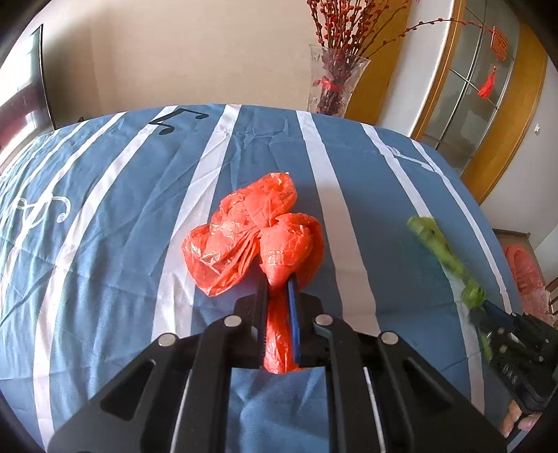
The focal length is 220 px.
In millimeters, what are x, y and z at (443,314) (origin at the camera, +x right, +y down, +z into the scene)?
(153, 80, 141)

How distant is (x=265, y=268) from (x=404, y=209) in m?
0.20

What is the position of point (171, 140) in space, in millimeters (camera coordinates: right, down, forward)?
(-148, -122, 255)

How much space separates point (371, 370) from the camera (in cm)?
5.9

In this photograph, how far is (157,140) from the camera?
0.25 metres

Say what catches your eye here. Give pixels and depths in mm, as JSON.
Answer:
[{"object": "crumpled red plastic bag", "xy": [251, 237], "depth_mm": 117}, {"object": "green bag", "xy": [439, 244], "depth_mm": 186}, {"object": "blue striped tablecloth", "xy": [105, 216], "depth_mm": 162}]

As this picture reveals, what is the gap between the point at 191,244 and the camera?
12.5 cm

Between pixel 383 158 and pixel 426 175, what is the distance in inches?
3.58

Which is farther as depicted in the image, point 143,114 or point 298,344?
point 143,114

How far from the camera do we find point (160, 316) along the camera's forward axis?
0.394 ft

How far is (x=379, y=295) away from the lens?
150mm

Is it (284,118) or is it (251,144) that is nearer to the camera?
(251,144)

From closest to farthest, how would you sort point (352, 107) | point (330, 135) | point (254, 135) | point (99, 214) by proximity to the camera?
point (99, 214), point (254, 135), point (330, 135), point (352, 107)

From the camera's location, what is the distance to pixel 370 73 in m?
0.56

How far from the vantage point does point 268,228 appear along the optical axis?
117 mm

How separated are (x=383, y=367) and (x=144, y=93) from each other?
963 mm

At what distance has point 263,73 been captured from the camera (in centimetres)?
60.0

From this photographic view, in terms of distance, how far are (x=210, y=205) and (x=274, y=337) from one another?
0.13m
